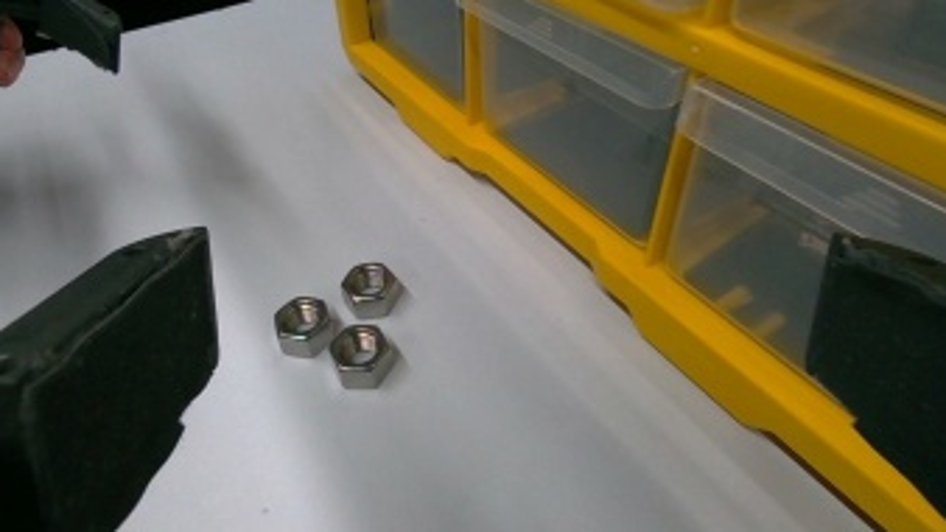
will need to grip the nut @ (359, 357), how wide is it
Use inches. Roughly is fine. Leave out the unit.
1
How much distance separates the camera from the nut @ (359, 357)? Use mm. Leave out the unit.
233
